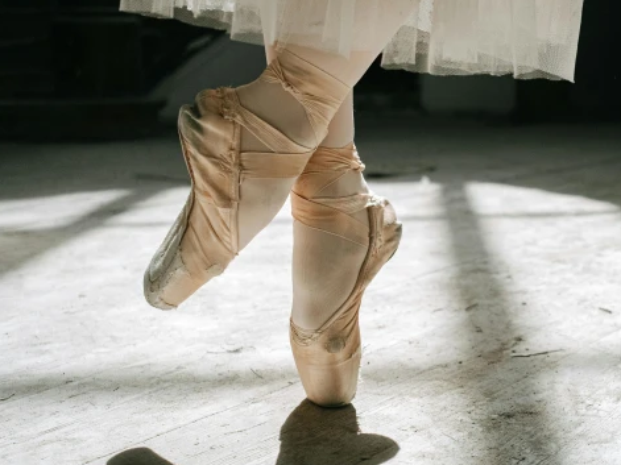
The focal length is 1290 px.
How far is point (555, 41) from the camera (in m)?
1.427
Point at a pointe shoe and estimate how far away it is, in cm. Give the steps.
Pixel: (380, 241)
Edge pixels: (330, 405), (351, 144)
Apparent size = sqrt((351 - 330)**2 + (405 - 144)**2) = 262 px
True size ~ 28.0 cm
Depth = focal length * true size / apparent size = 1290 * 28.0 / 262 = 137.9 cm
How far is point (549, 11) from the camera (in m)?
1.420
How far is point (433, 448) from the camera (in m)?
1.333
